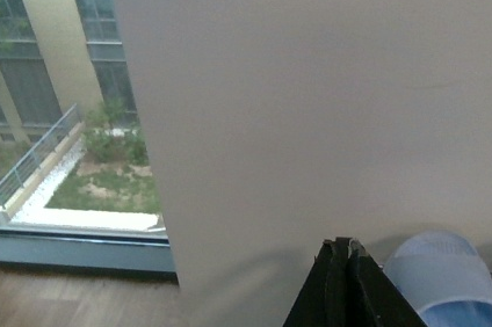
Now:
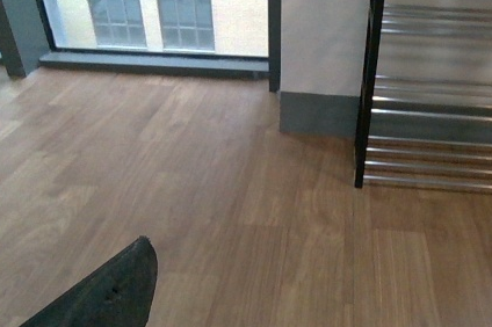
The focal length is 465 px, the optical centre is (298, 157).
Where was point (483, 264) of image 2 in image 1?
hidden
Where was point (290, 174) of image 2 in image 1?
hidden
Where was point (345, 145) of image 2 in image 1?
hidden
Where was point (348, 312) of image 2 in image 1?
out of view
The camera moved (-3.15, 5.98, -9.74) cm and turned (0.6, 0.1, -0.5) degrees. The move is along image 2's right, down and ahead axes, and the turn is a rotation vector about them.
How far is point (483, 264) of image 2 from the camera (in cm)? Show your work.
Same point in image 1: hidden, so can't triangulate
Depth ≈ 78.6 cm
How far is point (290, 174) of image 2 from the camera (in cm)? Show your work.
Same point in image 1: hidden, so can't triangulate
Depth ≈ 101.5 cm
